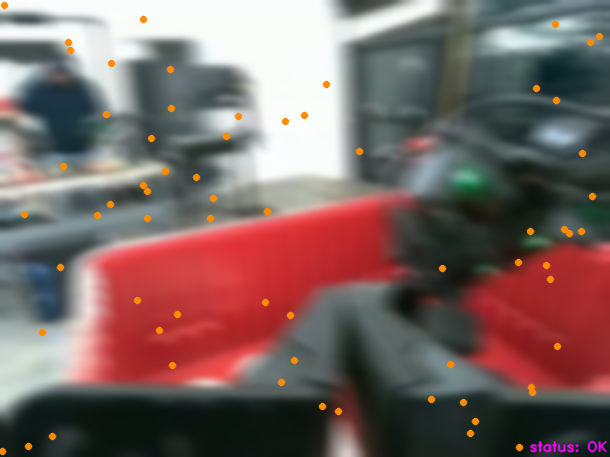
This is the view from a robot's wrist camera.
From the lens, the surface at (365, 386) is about 3 inches away.
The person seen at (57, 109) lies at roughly 119 inches from the camera.
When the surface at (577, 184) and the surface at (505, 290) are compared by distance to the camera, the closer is the surface at (577, 184).
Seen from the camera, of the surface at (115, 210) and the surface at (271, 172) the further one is the surface at (271, 172).
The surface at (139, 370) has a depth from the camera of 22 inches.
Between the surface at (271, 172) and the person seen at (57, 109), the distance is 102 inches.
